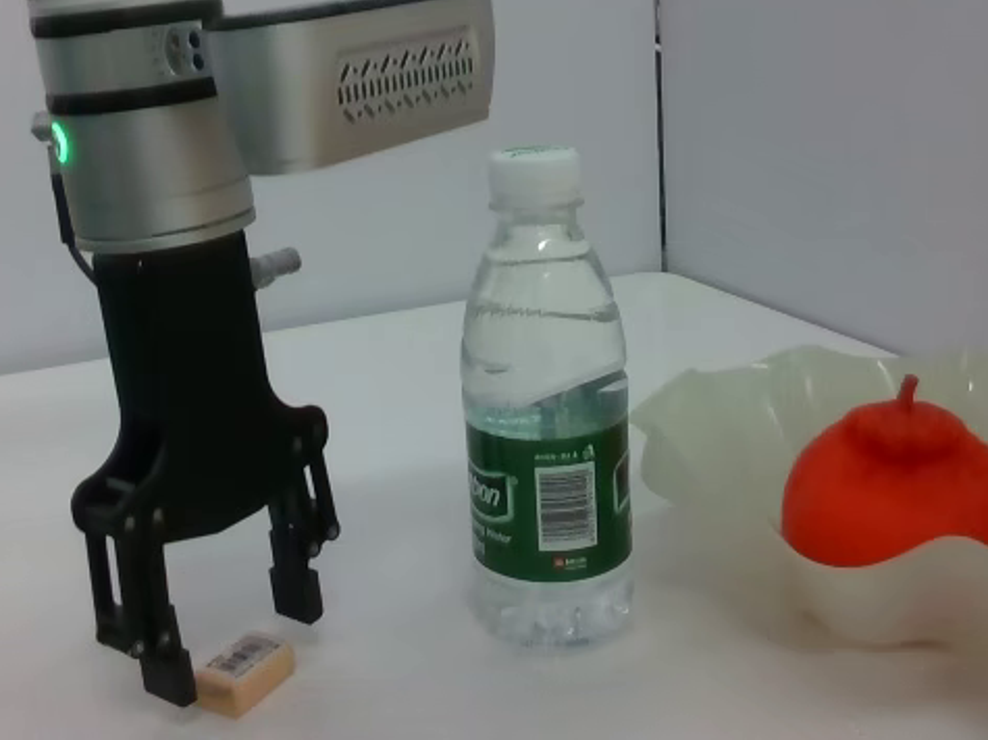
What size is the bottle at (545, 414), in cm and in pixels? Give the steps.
True size ≈ 17.8 cm
Edges: (531, 150), (559, 644)
Size in pixels = √((559 - 531)² + (644 - 150)²) = 495 px
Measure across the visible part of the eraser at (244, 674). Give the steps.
True size ≈ 2.2 cm
Edges: (227, 649), (261, 699)
Size in pixels = √((261 - 227)² + (699 - 649)²) = 60 px
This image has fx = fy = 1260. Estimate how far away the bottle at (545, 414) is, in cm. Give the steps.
Depth = focal length · true size / size in pixels = 1260 · 17.8 / 495 = 45.3 cm
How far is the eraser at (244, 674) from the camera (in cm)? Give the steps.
Depth = focal length · true size / size in pixels = 1260 · 2.2 / 60 = 46.2 cm
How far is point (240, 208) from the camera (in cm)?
39.7
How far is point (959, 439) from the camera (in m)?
0.459
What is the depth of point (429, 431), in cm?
68.6
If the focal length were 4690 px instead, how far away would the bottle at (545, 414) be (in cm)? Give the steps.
Depth = focal length · true size / size in pixels = 4690 · 17.8 / 495 = 168.7 cm
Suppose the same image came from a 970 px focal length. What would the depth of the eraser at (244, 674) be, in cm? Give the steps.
Depth = focal length · true size / size in pixels = 970 · 2.2 / 60 = 35.6 cm
